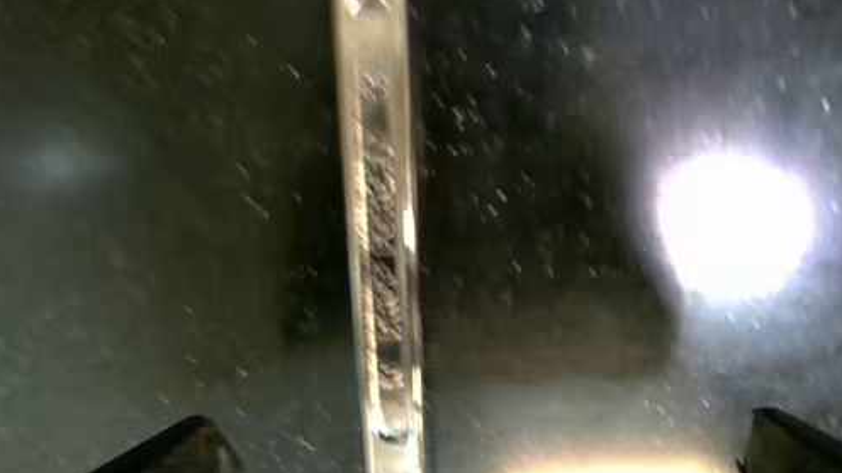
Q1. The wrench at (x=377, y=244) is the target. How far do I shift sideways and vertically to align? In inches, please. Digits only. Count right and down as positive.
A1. (-0.8, -1.0)

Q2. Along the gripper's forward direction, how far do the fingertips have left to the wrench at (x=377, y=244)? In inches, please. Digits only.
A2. 1.1

